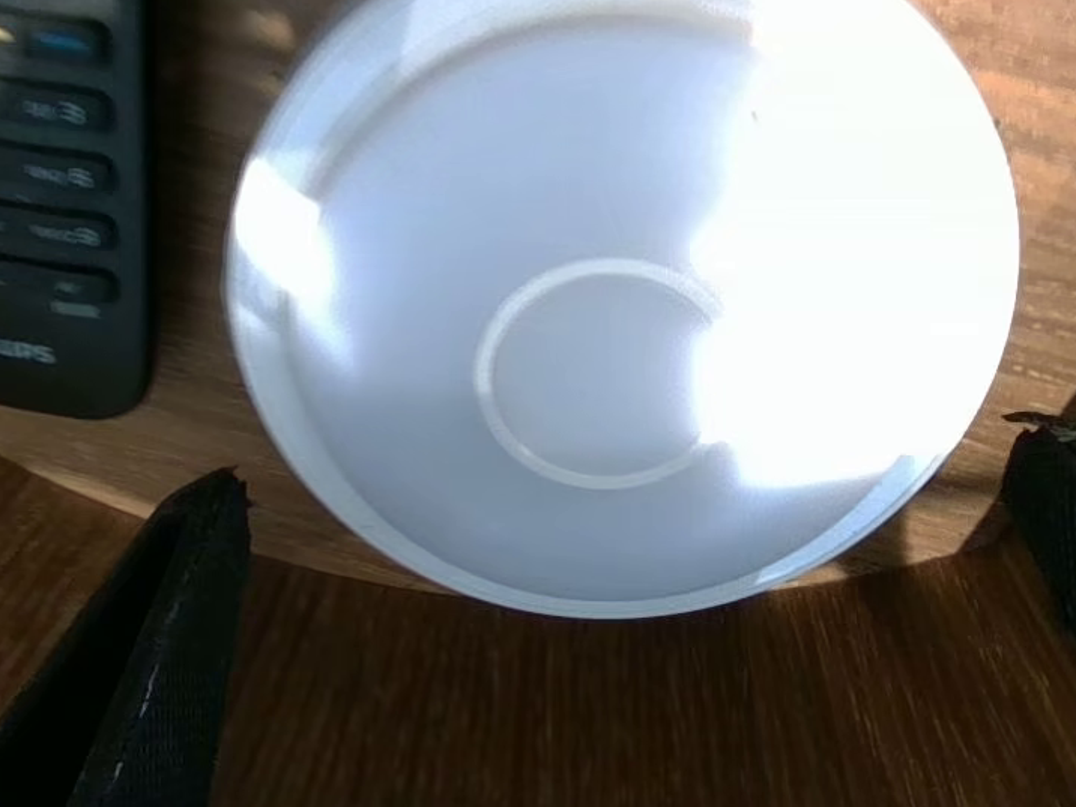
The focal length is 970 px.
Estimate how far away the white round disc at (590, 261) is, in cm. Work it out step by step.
Real span ≈ 7.9 cm
Endpoints: (224, 261), (1018, 261)
Span in pixels = 1018 − 224 = 794 px
Distance = focal length × real span ÷ span in pixels = 970 × 7.9 ÷ 794 = 9.7 cm
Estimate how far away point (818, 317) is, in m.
0.095
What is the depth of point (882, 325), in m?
0.096
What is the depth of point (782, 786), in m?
0.154
